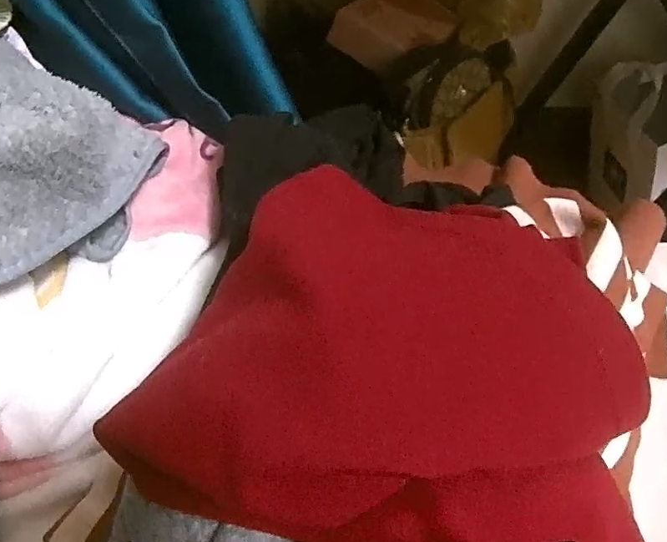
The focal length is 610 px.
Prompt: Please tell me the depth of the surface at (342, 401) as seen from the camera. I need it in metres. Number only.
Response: 0.181

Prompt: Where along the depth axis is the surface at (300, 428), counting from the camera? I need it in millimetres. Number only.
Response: 177

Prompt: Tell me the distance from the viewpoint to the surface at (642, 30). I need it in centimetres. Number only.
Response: 86.7

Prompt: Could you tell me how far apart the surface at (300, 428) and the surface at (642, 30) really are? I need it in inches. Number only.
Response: 37.8

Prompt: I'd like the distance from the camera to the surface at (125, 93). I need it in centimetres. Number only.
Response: 42.3

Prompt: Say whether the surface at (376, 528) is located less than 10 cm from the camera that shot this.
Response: no

